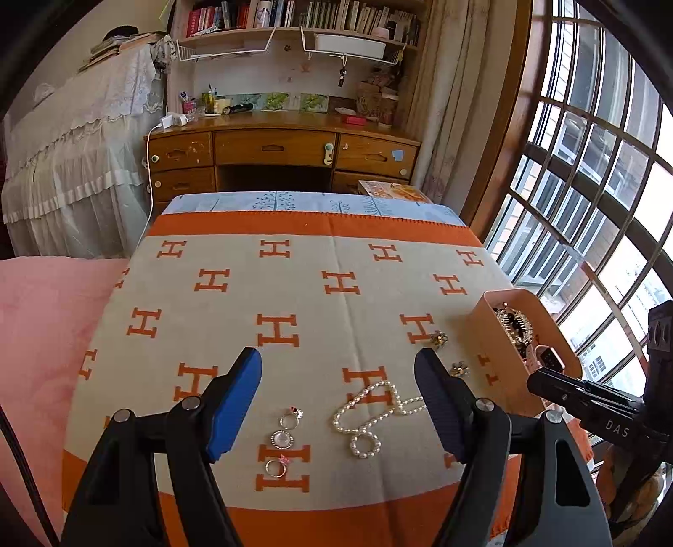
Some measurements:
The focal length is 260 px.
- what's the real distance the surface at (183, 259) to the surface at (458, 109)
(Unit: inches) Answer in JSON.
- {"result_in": 41.4}
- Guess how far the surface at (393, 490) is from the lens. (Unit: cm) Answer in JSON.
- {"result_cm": 17.0}
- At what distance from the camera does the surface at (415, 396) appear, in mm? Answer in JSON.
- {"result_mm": 241}
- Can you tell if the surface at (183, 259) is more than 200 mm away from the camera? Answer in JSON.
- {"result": true}
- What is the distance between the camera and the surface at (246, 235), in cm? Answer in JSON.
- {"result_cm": 40.0}
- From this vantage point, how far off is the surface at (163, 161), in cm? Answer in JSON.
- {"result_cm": 83.0}
